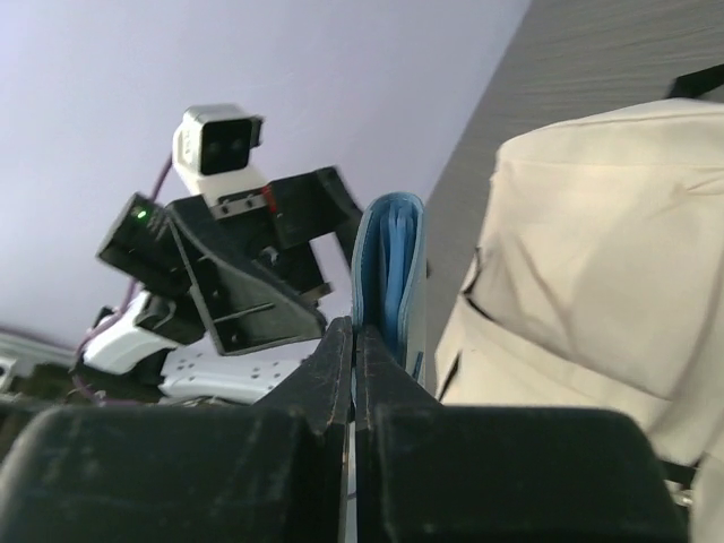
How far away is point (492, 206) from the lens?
0.44 m

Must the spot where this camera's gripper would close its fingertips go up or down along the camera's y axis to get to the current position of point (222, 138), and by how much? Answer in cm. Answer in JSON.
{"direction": "up", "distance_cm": 10.7}

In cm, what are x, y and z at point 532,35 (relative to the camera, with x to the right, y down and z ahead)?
(26.4, -36.9, 68.8)

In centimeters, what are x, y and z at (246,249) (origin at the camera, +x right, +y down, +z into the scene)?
(-8.1, -1.5, 30.7)

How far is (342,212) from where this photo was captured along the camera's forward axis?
32.8 centimetres

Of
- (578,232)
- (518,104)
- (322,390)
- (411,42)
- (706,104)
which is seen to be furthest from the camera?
(411,42)

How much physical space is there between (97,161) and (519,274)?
688 mm

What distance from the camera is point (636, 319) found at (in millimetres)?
294

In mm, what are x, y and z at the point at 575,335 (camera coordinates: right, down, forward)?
(158, 48, 328)

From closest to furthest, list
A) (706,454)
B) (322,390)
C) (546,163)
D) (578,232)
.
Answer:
(322,390) < (706,454) < (578,232) < (546,163)

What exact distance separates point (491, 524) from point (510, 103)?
0.73 meters

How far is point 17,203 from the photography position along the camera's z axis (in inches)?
28.11

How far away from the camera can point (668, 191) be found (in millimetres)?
296

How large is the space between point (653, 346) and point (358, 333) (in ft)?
0.81

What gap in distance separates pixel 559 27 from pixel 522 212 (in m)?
0.40

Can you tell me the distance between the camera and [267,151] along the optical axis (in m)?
0.78

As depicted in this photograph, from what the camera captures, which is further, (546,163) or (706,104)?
(546,163)

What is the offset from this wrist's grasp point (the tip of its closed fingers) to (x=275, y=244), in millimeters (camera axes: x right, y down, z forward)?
(-61, -37, 171)

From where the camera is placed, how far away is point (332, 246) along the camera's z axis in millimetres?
876

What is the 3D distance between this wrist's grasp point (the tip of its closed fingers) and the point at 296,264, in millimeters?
190

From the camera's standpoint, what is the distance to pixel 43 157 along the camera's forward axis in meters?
0.70

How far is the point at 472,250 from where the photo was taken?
0.63m

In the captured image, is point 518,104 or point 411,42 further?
point 411,42

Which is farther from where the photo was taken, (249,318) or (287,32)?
(287,32)

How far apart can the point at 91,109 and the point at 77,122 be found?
1.22 inches

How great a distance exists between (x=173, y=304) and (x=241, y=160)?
146 mm

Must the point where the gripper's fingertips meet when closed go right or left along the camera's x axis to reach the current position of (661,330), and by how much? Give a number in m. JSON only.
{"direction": "right", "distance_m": 0.192}
